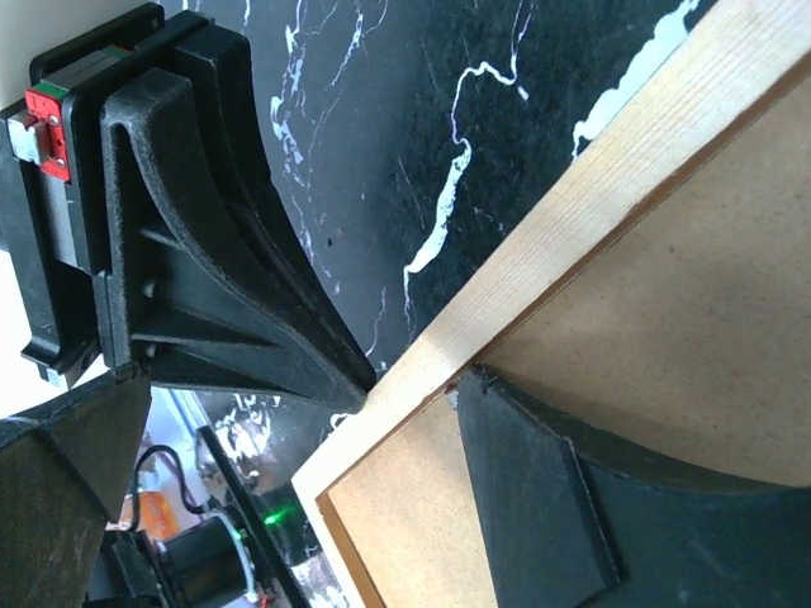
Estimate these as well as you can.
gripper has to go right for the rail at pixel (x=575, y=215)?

yep

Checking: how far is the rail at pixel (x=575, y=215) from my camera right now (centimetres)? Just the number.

10.6

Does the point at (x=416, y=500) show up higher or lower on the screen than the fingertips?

lower

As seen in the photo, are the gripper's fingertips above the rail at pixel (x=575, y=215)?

nope

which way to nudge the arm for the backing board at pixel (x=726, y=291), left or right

right

